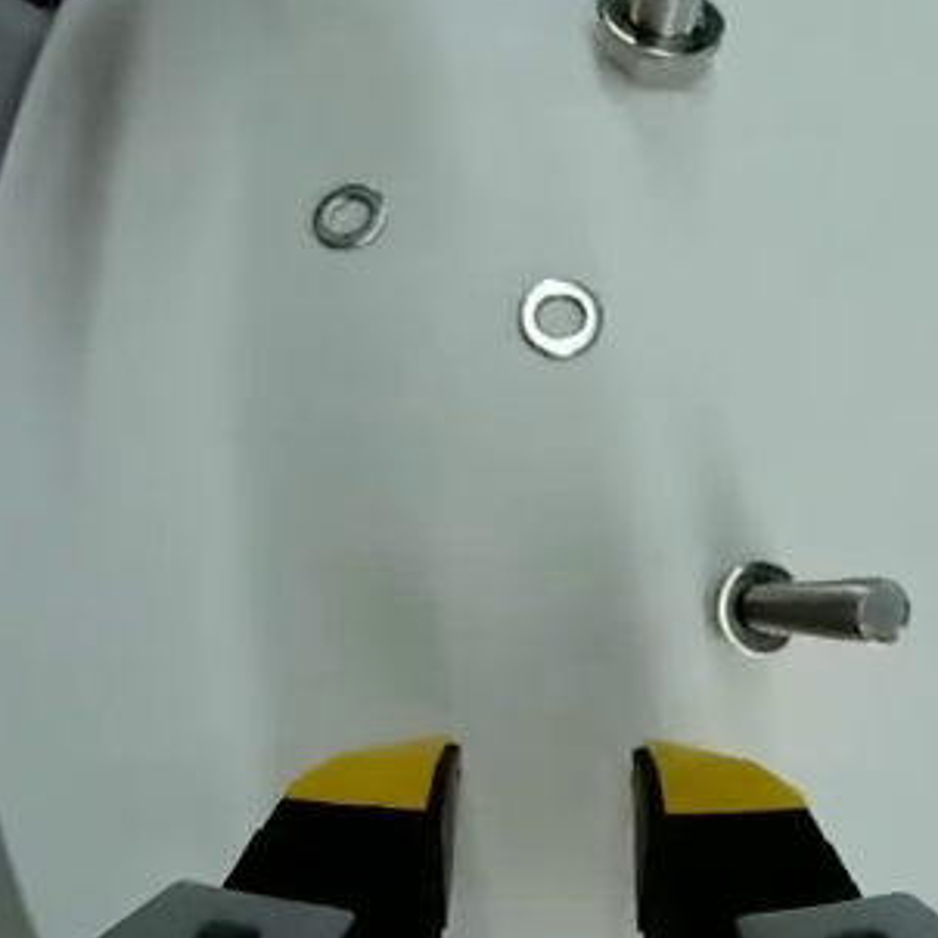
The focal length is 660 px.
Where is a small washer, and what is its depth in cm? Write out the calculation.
Position in the image: (560, 346)
Opposite edges: (520, 319), (601, 319)
Apparent size = 601 - 520 = 81 px
Real size: about 1.9 cm
Distance = focal length * real size / apparent size = 660 * 1.9 / 81 = 15.5 cm
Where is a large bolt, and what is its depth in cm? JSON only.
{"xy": [656, 20], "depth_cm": 14.5}
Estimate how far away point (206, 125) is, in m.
0.168
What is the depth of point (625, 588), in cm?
13.8
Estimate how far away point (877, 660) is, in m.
0.133
